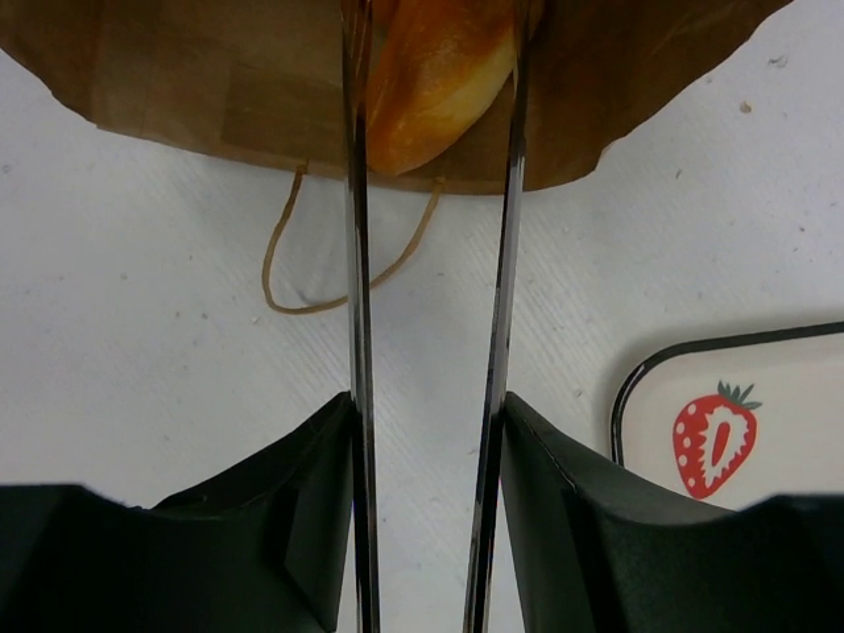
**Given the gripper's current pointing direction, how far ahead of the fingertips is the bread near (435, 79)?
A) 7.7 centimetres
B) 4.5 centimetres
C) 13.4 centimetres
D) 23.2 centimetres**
C

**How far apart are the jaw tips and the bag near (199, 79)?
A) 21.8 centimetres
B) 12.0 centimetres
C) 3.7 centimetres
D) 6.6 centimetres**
A

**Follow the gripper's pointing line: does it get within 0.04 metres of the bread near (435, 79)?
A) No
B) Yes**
B

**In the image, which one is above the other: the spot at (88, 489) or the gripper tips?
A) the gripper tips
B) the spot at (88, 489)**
A

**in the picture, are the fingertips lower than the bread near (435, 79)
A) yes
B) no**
A

